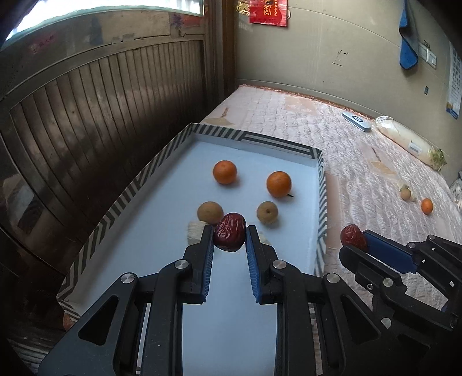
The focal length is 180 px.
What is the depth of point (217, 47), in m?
0.543
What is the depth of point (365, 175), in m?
0.262
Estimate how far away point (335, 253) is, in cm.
16.9
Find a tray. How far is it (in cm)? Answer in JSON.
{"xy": [228, 333], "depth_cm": 12.0}
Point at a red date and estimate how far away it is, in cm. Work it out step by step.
Position in the image: (230, 230)
Endpoints: (226, 251), (234, 213)
Size in pixels = sqrt((234 - 226)^2 + (251 - 213)^2) = 39 px
Actual size: about 2.6 cm
Depth = focal length * actual size / size in pixels = 180 * 2.6 / 39 = 12.0 cm
